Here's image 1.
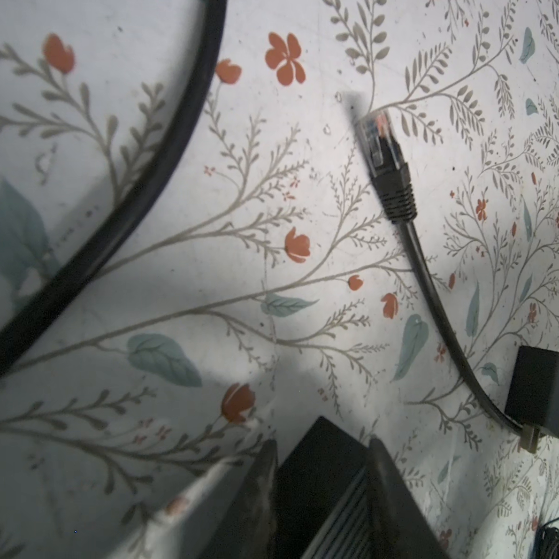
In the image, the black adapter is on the right.
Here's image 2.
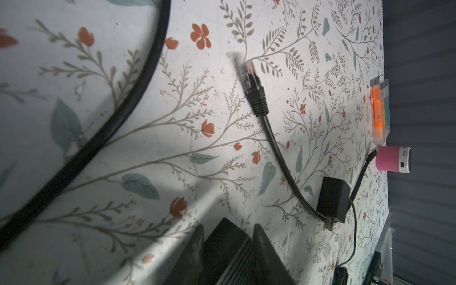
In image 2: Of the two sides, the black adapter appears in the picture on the right.
